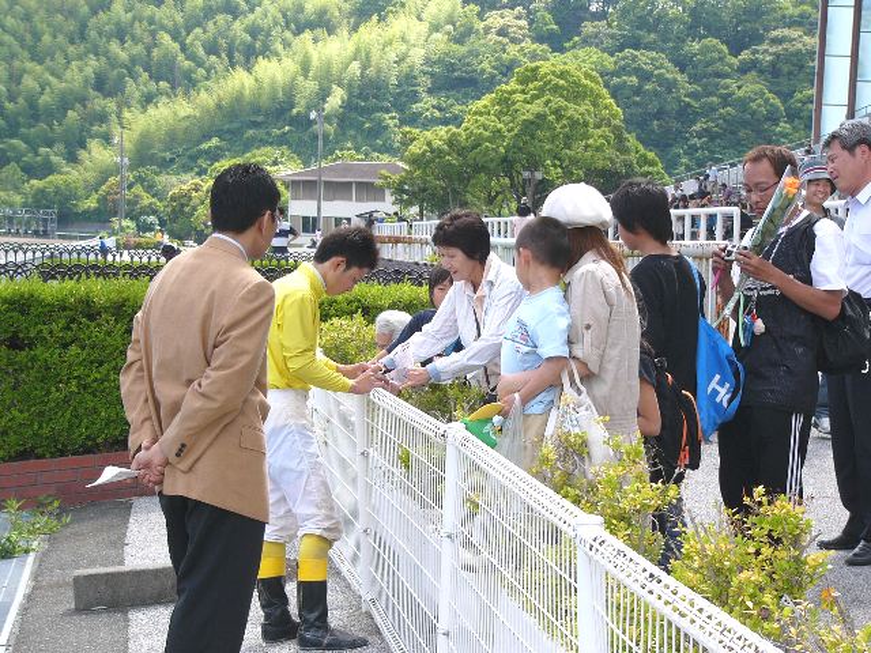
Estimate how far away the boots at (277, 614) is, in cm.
792.0
